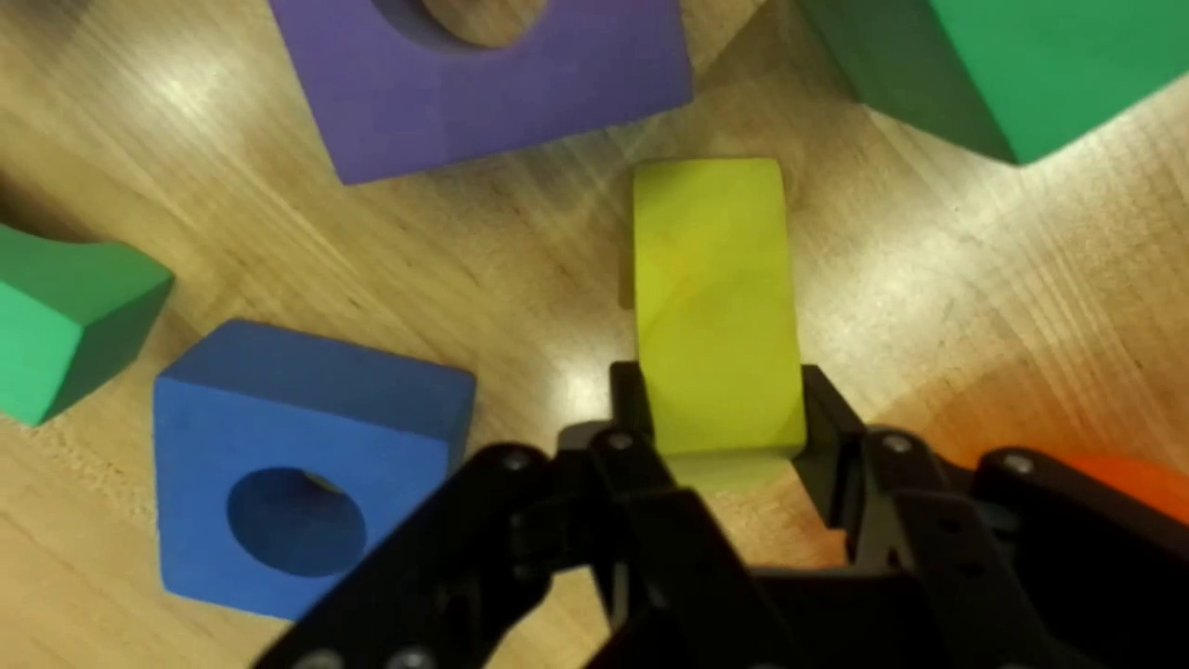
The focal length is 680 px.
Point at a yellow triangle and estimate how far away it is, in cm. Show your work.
Location: (718, 279)
Opposite edges: (636, 329), (795, 315)
Size in the image = sqrt((795 - 636)**2 + (329 - 315)**2) = 160 px
Physical size ~ 3.7 cm
Distance = focal length * physical size / size in the image = 680 * 3.7 / 160 = 15.7 cm
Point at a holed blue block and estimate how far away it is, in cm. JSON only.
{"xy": [306, 440], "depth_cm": 17.6}
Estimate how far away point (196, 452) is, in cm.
17.9
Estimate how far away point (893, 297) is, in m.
0.190
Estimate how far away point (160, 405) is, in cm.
17.4
